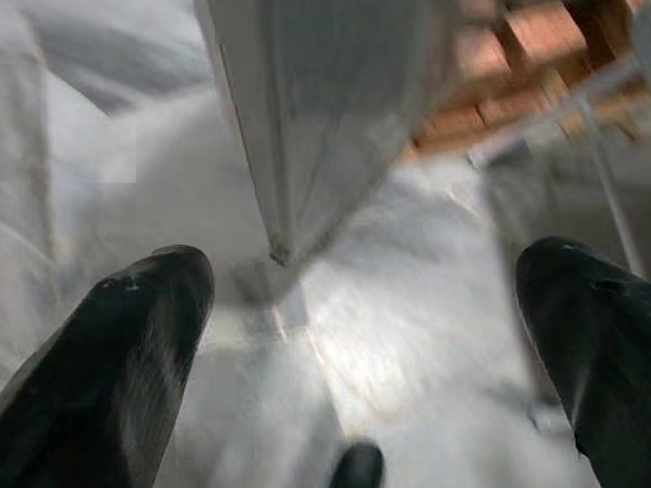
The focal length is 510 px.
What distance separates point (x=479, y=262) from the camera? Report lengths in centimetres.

~75.5 cm

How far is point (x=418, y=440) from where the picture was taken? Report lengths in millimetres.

~665 mm

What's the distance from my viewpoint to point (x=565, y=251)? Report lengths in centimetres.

~8.8 cm

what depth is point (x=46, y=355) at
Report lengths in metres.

~0.063 m

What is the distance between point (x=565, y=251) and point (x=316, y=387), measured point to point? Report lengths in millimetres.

~628 mm

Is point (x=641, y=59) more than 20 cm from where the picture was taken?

Yes

